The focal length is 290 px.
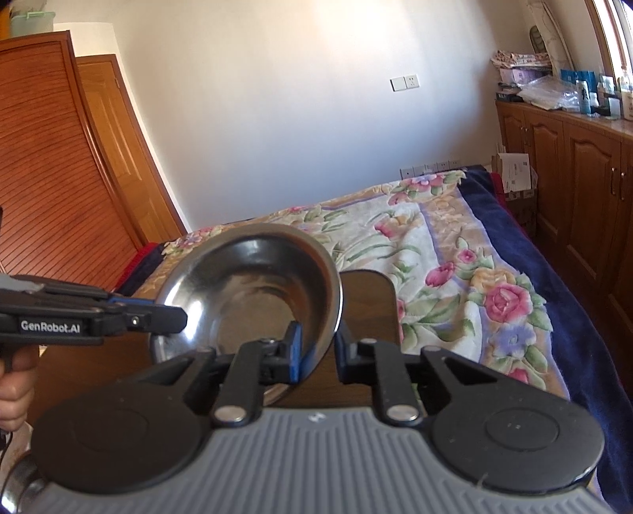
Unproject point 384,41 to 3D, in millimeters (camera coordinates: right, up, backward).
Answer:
(404, 1317, -1379)

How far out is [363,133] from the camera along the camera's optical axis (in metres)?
1.728

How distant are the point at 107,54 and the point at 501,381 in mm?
2712

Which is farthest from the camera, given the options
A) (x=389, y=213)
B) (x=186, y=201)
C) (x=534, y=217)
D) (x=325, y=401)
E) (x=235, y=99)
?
(x=186, y=201)

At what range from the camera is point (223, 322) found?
18.6cm

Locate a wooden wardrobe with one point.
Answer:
[59, 177]

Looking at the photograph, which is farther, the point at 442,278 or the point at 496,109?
the point at 496,109

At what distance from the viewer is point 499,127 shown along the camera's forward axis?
1.503 meters

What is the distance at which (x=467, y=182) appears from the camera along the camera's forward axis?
94.8 centimetres

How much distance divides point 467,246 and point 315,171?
140.0 centimetres

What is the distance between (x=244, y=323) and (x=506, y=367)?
1.441 ft

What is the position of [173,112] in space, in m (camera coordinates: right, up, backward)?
(-1.074, 1.092, -1.796)

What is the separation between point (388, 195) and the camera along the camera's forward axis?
109.5 cm

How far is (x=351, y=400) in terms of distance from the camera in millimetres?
168

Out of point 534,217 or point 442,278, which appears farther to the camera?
point 534,217

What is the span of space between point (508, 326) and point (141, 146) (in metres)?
2.435

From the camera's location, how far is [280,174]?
6.439 ft

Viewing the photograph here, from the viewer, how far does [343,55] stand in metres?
1.475
